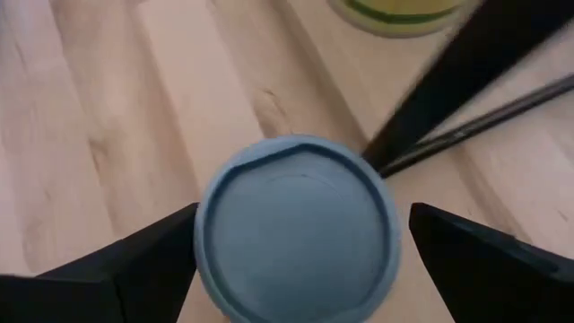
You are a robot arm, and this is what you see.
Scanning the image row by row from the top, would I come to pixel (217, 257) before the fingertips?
no
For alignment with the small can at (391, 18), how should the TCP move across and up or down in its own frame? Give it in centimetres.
right 4.8 centimetres and up 7.5 centimetres
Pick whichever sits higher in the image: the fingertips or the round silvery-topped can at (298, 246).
the fingertips
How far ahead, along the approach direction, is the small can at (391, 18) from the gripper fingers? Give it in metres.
0.081 metres
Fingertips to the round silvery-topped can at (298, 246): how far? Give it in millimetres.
20 millimetres
